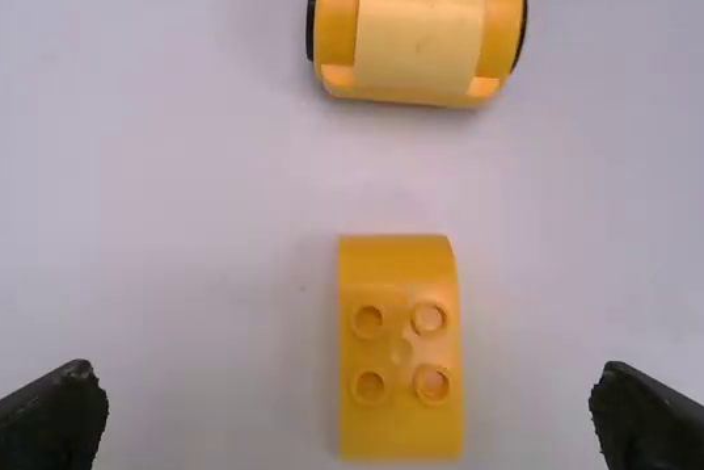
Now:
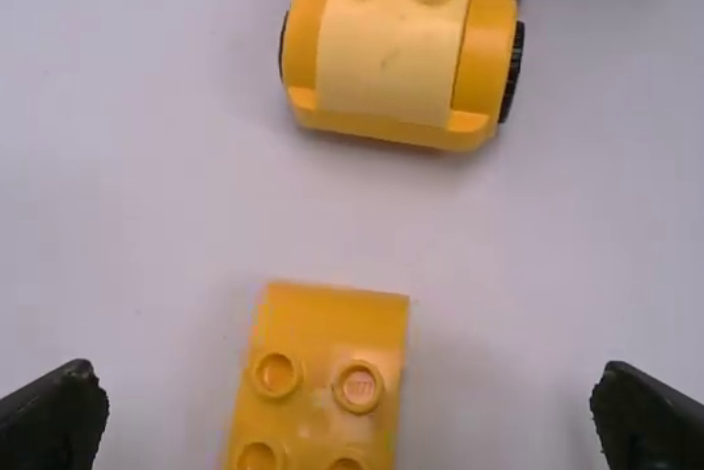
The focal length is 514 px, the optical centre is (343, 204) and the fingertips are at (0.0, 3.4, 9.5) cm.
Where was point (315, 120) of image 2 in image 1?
[347, 92]
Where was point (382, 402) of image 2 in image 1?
[448, 324]
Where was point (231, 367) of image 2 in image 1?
[310, 311]
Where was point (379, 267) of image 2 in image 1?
[415, 212]
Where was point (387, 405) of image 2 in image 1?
[452, 326]
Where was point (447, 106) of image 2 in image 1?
[470, 77]
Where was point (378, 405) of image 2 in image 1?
[445, 327]
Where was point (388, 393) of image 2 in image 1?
[451, 316]
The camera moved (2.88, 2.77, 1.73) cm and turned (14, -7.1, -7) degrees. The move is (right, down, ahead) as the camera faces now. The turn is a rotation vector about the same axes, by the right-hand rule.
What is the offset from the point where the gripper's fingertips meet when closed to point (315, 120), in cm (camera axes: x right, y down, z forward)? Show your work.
Match in image 1: (347, 92)
Lens distortion: small
Corrected for the turn = (347, 92) rotated by (-14, 7.1, 7) degrees = (416, 224)
Shift in y = 224 − 120 = 104 px
Pixels from centre = 224 − 204 = 20 px
Depth = (focal length × move down − pixels from centre × move ahead) / shift = (514 × 2.77 − 20 × 1.73) / 104 = (1423.78 − 34.6) / 104 = 1389.18 / 104 = 13.4 cm
Right of the camera = (x − centre x) × depth / focal length = (315 − 343) × 13.4 / 514 = -0.7 cm
Down from the camera = (y − centre y) × depth / focal length = (120 − 204) × 13.4 / 514 = -2.2 cm
From the fingertips = (right, down, depth) − fingertips = (-0.7, -2.2, 13.4) − (0.0, 3.4, 9.5) = (-0.7, -5.6, 3.9) cm
Between the fingers? no
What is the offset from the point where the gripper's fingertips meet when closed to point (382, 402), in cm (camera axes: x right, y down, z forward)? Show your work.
Match in image 1: (448, 324)
Lens distortion: small
Corrected for the turn = (448, 324) rotated by (-14, 7.1, 7) degrees = (505, 493)
Shift in x = 505 − 382 = 123 px
Pixels from centre = 505 − 343 = 162 px
Depth = (focal length × move right − pixels from centre × move ahead) / shift = (514 × 2.88 − 162 × 1.73) / 123 = (1480.32 − 280.26) / 123 = 1200.06 / 123 = 9.8 cm
Right of the camera = (x − centre x) × depth / focal length = (382 − 343) × 9.8 / 514 = 0.7 cm
Down from the camera = (y − centre y) × depth / focal length = (402 − 204) × 9.8 / 514 = 3.8 cm
From the fingertips = (right, down, depth) − fingertips = (0.7, 3.8, 9.8) − (0.0, 3.4, 9.5) = (0.7, 0.4, 0.3) cm
Between the fingers? yes
